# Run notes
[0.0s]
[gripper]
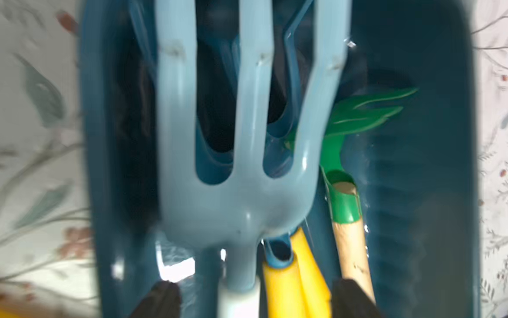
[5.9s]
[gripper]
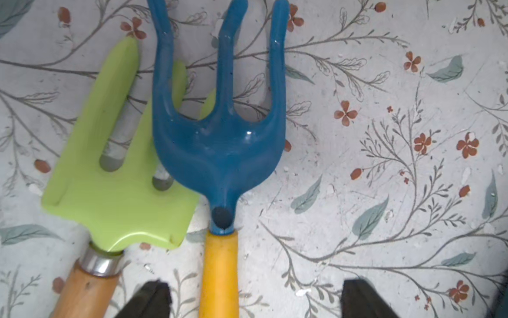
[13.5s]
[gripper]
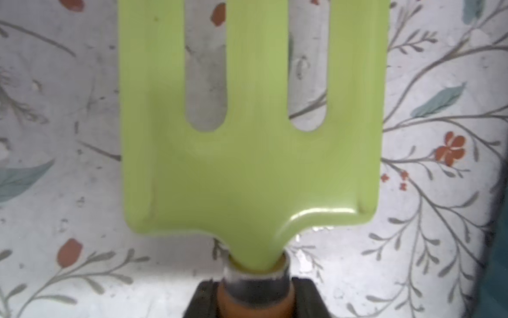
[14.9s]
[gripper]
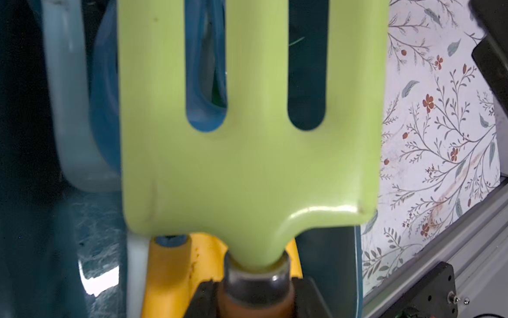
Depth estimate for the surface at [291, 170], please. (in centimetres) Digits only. 7.0
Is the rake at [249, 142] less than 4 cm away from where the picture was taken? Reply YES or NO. NO.
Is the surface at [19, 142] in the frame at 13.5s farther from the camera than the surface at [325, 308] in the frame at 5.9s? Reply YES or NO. NO.
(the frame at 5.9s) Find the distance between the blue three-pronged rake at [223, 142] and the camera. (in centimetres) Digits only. 14.7
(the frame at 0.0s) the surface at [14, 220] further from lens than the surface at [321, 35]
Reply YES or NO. YES.
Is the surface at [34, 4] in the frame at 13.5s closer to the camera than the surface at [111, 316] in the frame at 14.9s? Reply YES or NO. YES.
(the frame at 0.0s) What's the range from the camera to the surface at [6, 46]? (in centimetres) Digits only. 12.1
